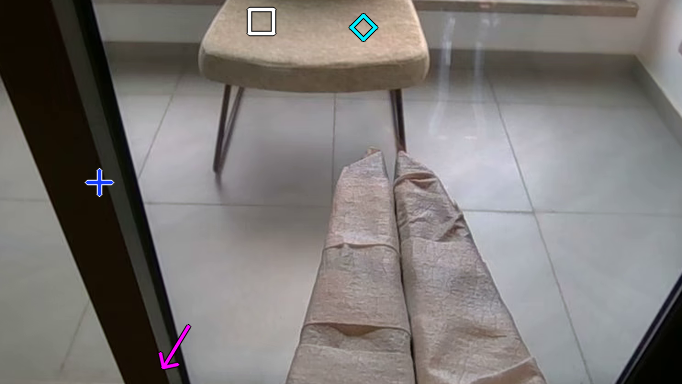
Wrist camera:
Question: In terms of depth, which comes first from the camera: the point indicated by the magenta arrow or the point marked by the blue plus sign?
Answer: the point marked by the blue plus sign

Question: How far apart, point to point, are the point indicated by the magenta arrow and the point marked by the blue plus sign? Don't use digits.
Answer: four hundred three millimetres

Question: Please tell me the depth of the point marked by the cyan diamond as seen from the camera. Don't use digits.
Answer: one thousand five hundred seventy millimetres

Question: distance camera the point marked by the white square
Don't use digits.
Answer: one thousand five hundred ninety-four millimetres

